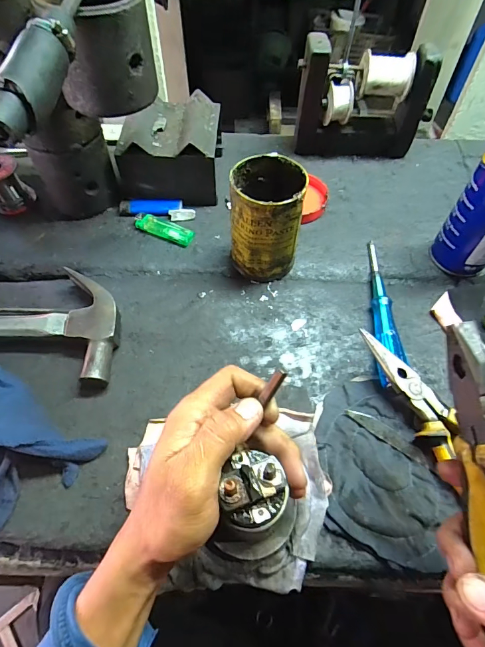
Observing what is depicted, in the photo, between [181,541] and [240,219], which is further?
[240,219]

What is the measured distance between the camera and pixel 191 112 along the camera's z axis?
47.5 centimetres

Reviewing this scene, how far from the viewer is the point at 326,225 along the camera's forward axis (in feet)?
1.59

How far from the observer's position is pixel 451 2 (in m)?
0.82

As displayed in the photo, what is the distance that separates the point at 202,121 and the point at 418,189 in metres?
0.31

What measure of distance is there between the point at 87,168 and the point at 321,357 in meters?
0.35

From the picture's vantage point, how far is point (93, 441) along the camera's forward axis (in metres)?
0.33

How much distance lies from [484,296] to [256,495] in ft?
1.15

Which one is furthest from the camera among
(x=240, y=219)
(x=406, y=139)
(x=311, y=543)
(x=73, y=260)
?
(x=406, y=139)

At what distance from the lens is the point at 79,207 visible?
479mm

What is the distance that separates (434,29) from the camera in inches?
33.81

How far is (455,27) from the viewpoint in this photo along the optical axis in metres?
0.85

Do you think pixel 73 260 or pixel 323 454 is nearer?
pixel 323 454

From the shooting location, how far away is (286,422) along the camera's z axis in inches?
13.06

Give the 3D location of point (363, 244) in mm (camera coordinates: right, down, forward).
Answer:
(151, -98, 469)

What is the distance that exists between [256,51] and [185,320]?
2578 mm

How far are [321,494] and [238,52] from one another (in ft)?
9.09

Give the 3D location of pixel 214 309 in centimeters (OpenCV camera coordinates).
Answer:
(-3.0, -1.5, 41.6)

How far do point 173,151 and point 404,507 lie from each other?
1.432ft

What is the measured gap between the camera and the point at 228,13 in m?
2.21

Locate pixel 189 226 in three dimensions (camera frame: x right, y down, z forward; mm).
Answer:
(-69, -126, 486)

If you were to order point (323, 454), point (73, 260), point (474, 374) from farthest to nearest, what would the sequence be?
point (73, 260), point (323, 454), point (474, 374)

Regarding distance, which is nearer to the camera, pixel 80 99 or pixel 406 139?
pixel 80 99
